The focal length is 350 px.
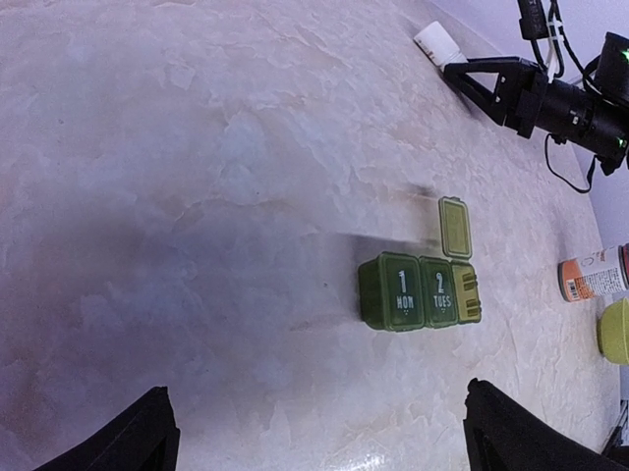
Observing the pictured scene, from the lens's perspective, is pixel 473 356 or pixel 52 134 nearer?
pixel 52 134

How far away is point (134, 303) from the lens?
129mm

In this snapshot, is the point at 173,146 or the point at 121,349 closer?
the point at 121,349

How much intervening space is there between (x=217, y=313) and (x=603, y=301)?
2.105 ft

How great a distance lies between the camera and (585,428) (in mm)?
323

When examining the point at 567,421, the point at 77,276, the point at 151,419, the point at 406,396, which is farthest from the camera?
the point at 567,421

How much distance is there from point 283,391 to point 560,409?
1.128 ft

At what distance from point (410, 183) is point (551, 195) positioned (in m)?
0.31

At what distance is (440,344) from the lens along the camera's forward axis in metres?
0.21

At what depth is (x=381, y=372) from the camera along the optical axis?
182 millimetres

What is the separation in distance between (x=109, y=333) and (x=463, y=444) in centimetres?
23.1

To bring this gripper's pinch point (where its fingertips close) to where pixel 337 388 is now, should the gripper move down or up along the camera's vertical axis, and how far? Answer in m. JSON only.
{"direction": "down", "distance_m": 0.027}

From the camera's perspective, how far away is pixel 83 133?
5.29 inches

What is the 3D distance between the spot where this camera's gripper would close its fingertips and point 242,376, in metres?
0.06

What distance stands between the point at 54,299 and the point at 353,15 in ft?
1.04

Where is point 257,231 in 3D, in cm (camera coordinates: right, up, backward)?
(-2.8, 0.3, -16.9)

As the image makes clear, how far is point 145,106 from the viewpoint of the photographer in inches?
6.09

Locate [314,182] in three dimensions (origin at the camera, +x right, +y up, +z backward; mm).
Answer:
(-1, 31, -195)

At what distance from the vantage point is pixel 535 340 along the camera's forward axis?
28.3 cm

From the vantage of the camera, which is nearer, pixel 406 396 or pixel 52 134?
pixel 52 134

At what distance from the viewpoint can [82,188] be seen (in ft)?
0.42

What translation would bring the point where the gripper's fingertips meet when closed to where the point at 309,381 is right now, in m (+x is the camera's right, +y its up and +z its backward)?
(-0.005, -0.020, -0.065)

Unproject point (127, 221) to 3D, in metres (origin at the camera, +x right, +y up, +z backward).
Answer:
(-0.083, 0.007, -0.137)

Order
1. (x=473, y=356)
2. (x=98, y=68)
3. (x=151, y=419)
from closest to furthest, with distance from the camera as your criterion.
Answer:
(x=151, y=419) → (x=98, y=68) → (x=473, y=356)

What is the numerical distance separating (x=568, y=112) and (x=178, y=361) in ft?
1.21

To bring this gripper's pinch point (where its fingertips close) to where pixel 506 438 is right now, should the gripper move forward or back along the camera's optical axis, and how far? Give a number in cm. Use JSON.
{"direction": "back", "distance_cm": 2.7}

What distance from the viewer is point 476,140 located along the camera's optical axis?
1.047 feet
